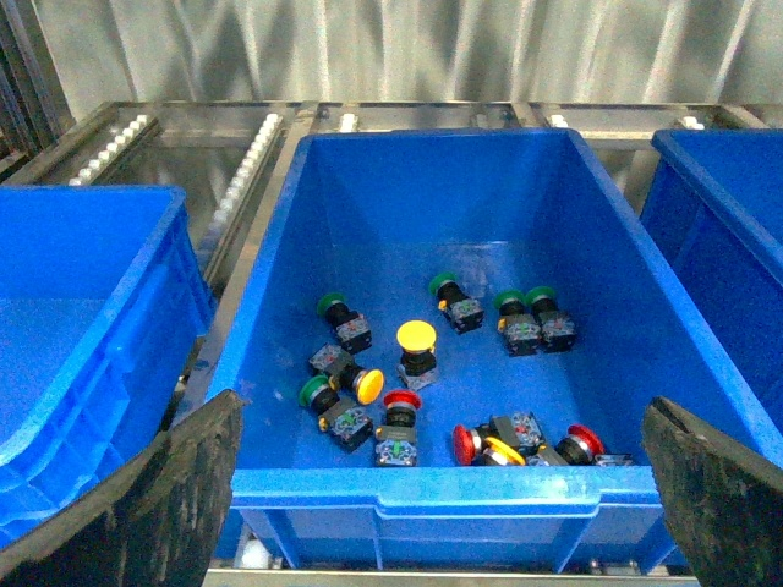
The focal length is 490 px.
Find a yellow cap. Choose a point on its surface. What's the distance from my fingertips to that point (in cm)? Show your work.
Where the fingertips would meet: at (433, 403), depth ≈ 10.2 cm
Yellow cap: at (417, 335), depth ≈ 52.7 cm
Ahead = object depth − fingertip depth = 52.7 − 10.2 = 42.5 cm
Right of the fingertips ≈ 2.0 cm
Down from the fingertips ≈ 1.6 cm
Distance = √(ahead² + right² + down²) = √(42.5² + 2.0² + 1.6²) = 42.6 cm
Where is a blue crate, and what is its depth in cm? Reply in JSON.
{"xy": [507, 208], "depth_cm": 73.2}
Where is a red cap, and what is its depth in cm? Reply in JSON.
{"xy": [580, 431], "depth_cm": 45.5}
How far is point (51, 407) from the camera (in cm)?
33.3
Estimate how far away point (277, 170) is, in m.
0.894
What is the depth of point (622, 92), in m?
1.046
